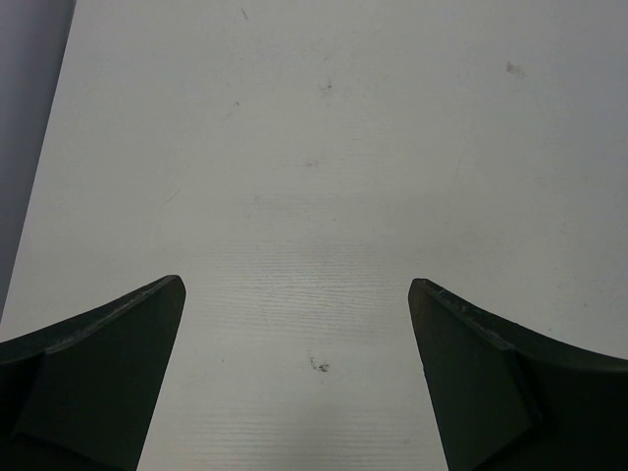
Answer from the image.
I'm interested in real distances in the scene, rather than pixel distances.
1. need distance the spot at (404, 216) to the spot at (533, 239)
Roughly 0.115 meters in a straight line.
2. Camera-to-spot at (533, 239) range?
0.338 meters from the camera.
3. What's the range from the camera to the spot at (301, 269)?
Maybe 0.338 meters.
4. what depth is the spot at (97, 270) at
Depth: 0.343 meters.
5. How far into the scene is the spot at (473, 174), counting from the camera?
About 0.356 meters from the camera.
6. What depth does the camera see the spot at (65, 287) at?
Roughly 0.340 meters.
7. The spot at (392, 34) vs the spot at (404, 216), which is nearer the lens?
The spot at (404, 216) is closer.
